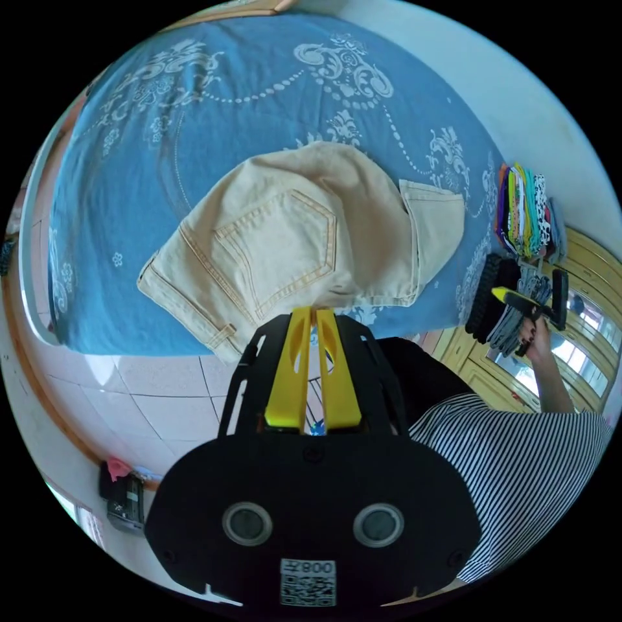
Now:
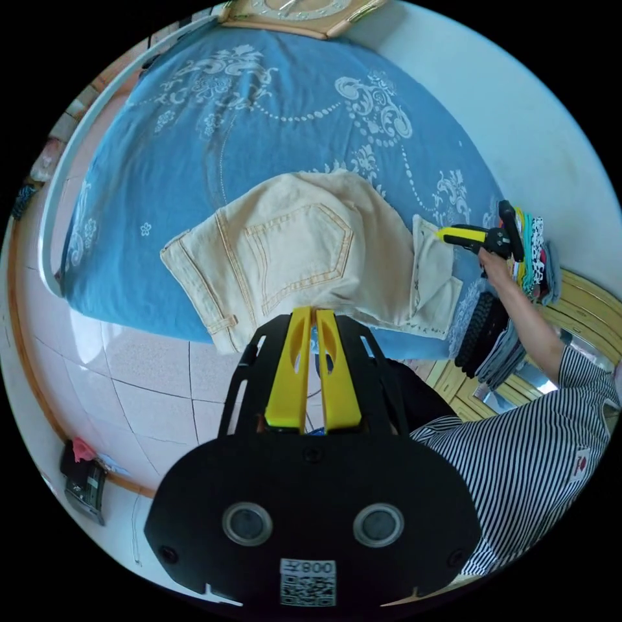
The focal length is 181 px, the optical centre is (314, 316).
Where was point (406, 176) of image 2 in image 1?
[394, 139]
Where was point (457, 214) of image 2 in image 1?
[455, 175]
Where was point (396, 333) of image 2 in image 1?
[400, 309]
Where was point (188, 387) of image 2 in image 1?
[205, 386]
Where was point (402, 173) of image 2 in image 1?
[389, 136]
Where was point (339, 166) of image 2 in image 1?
[314, 139]
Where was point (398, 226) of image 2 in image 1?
[392, 194]
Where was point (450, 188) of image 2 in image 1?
[445, 147]
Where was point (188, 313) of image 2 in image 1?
[182, 333]
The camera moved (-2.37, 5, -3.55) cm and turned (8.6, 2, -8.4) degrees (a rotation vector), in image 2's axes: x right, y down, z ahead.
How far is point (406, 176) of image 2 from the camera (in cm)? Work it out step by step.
Same point in image 1: (394, 139)
Lens distortion: too large to triangulate
Depth by eye: about 42.7 cm
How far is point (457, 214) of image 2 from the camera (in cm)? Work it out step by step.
Same point in image 1: (455, 175)
Lens distortion: too large to triangulate
Depth by eye: about 54.4 cm
